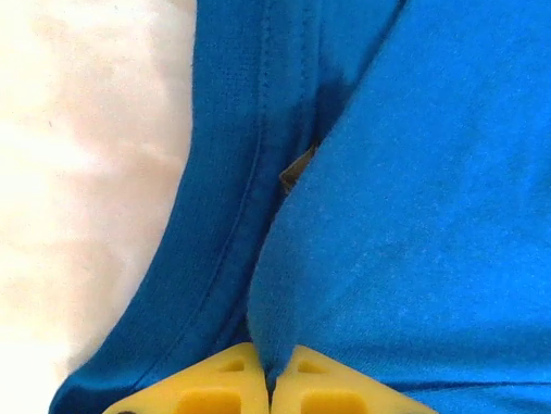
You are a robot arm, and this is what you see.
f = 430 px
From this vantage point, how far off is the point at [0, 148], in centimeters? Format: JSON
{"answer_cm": 9.7}
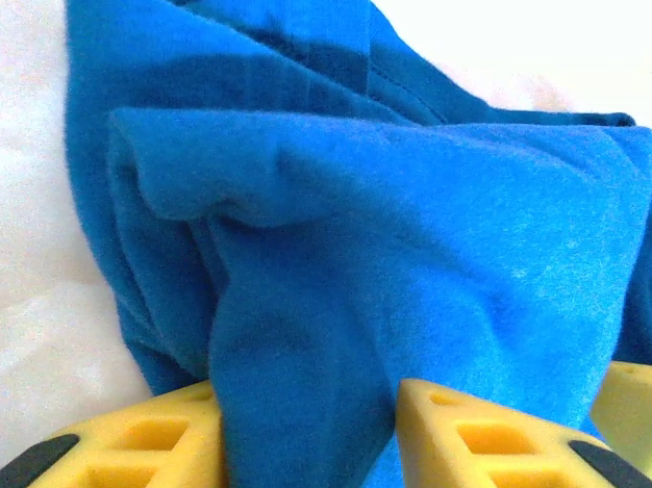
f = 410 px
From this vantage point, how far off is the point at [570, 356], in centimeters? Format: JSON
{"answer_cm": 12.3}
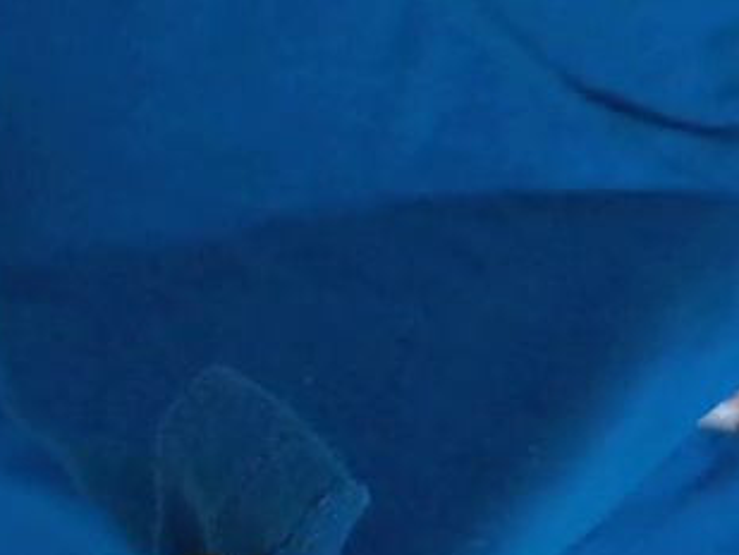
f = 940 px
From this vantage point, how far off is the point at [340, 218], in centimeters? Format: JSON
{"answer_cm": 22.2}
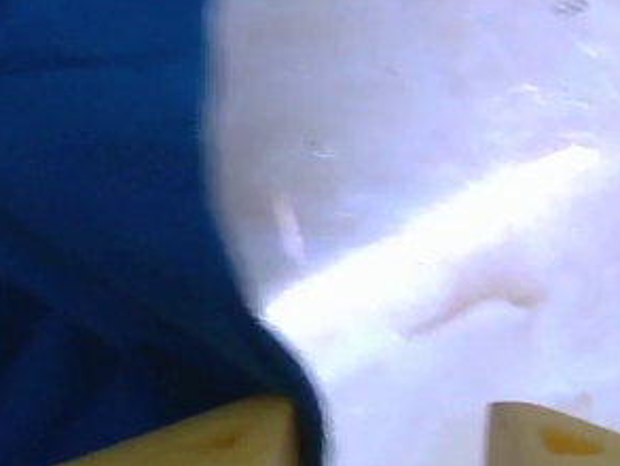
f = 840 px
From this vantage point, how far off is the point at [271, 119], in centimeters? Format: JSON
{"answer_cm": 12.6}
